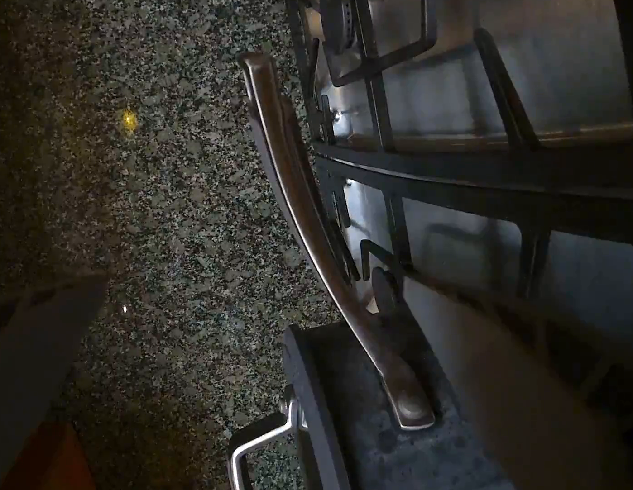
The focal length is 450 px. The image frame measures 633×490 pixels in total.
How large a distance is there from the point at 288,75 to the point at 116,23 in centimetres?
25.3

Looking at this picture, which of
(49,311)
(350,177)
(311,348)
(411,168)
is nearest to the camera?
(49,311)

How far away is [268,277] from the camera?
0.657 meters

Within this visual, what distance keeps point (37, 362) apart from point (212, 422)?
666mm

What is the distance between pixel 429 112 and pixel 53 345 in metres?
0.238

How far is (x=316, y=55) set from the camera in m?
0.464

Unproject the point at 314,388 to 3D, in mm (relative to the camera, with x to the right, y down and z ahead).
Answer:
(-1, 62, 199)

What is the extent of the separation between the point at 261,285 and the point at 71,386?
1.070 ft

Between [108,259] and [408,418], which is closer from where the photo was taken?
[408,418]

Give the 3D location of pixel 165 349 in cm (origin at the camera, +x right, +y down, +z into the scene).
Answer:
(-22.0, 15.9, 64.9)

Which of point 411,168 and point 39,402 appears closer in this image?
point 39,402

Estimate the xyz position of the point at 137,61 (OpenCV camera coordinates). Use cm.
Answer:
(-24.3, -24.7, 54.7)

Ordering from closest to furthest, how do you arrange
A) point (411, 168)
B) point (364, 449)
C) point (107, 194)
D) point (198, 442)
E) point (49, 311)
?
point (49, 311) → point (364, 449) → point (411, 168) → point (107, 194) → point (198, 442)

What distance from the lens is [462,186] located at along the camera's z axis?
0.773 ft

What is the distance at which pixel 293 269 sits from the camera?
0.662 m

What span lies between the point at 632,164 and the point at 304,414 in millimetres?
159

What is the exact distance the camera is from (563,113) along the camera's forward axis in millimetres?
161

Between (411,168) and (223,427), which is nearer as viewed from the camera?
(411,168)

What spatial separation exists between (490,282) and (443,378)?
0.213ft

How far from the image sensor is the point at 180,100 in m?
0.572

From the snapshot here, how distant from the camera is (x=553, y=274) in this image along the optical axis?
0.193m

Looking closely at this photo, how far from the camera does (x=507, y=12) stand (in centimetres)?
17.3

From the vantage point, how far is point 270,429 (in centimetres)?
23.0
